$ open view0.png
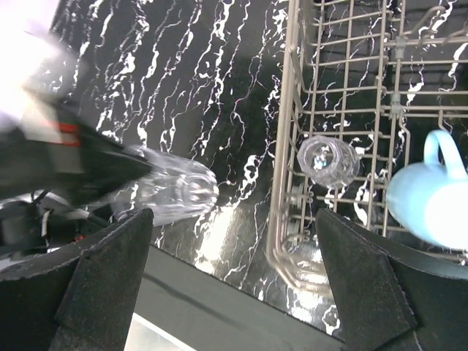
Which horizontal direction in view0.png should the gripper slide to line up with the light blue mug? right
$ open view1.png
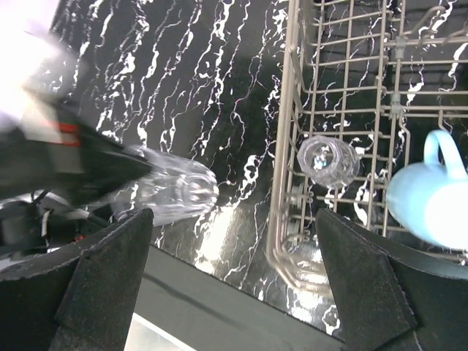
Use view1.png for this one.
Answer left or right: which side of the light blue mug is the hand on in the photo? left
